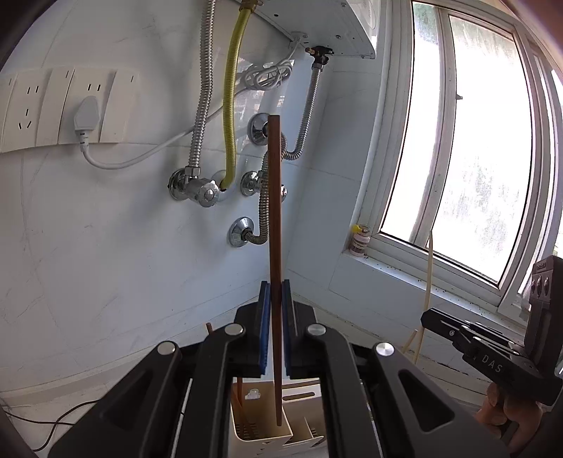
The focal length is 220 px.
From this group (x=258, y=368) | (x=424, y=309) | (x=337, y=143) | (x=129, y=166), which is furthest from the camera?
(x=337, y=143)

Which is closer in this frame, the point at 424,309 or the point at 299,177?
the point at 424,309

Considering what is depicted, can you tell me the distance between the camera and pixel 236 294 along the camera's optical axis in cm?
50.8

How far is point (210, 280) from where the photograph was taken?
0.418 meters

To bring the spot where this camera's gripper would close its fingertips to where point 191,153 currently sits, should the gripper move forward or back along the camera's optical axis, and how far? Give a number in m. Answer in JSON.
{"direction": "forward", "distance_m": 0.126}

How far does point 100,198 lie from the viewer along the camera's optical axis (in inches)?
7.72

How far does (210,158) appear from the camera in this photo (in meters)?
0.311

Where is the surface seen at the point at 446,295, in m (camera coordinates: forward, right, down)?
(0.413, 0.428, 0.149)

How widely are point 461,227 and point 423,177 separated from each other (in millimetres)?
185

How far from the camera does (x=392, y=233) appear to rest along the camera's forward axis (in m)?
0.555

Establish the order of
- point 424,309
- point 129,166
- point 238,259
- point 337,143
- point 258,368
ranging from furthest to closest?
point 337,143
point 238,259
point 129,166
point 424,309
point 258,368

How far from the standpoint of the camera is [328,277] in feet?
1.906

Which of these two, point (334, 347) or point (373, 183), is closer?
point (334, 347)

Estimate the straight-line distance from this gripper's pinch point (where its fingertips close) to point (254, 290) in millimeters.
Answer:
459

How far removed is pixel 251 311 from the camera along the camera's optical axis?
0.306 feet

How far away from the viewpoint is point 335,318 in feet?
1.893

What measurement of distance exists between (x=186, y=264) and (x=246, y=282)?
0.204 m

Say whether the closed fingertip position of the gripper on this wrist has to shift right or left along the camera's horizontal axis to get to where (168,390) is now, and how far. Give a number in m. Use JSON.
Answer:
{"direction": "left", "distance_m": 0.034}

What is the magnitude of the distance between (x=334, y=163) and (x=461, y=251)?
45.3 cm

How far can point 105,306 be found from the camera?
9.35 inches

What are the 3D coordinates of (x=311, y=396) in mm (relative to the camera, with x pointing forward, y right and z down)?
(202, 39, 188)

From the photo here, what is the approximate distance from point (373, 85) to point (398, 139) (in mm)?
160

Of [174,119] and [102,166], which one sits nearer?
[102,166]

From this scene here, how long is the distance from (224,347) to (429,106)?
69.8 cm

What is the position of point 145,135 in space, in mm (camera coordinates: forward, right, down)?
(212, -167, -126)

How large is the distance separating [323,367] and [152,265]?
315 mm

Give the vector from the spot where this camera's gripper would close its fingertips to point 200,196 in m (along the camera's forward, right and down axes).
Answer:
(0.116, -0.094, -0.083)
